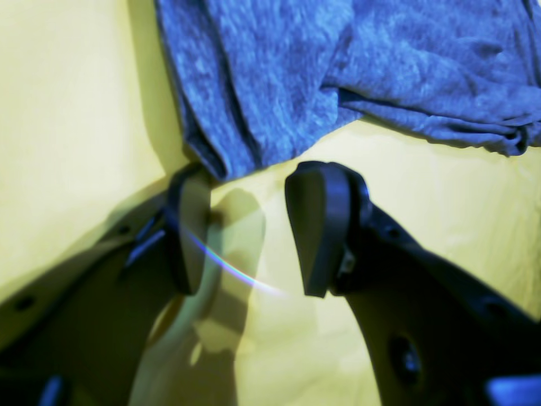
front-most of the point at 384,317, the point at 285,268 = The point at 384,317.
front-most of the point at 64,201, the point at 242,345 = The point at 64,201.
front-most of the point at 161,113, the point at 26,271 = The point at 26,271.
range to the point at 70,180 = 10 cm.
